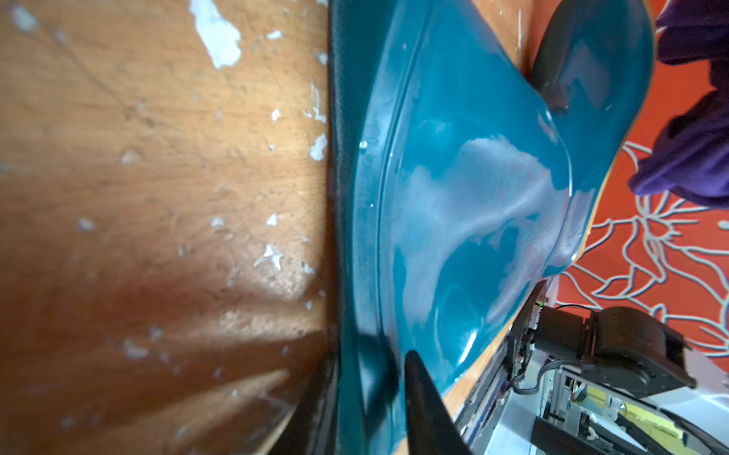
[INFO] sensor-to-point 218,126 distance: 6.3cm.
[INFO] depth at point 316,148: 8.4cm.
[INFO] point 262,412 camera distance: 8.1cm.
[INFO] point 292,152 depth value: 7.7cm.
[INFO] distance camera to point 233,327: 7.1cm.
